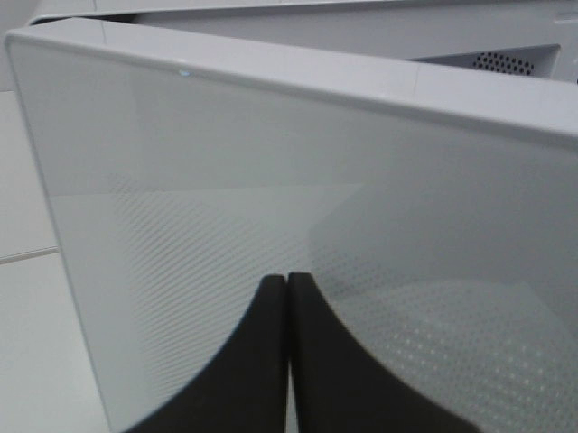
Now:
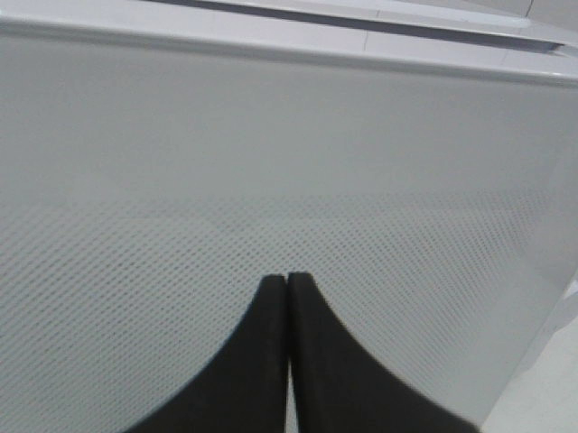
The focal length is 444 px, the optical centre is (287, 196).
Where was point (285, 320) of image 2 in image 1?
on the gripper
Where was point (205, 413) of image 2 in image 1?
on the gripper
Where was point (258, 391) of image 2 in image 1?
on the gripper
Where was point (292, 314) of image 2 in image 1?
on the gripper
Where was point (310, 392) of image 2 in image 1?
on the gripper
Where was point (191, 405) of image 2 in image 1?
on the gripper
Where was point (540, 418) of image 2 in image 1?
out of view
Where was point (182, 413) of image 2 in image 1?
on the gripper
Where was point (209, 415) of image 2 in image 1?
on the gripper
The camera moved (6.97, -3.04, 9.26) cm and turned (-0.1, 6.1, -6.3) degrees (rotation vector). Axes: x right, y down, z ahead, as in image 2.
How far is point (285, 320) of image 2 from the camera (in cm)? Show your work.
Match in image 1: it moves with the camera, so can't triangulate
Depth ≈ 9.7 cm
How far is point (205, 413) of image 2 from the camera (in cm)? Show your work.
Match in image 1: it moves with the camera, so can't triangulate
Depth ≈ 6.3 cm
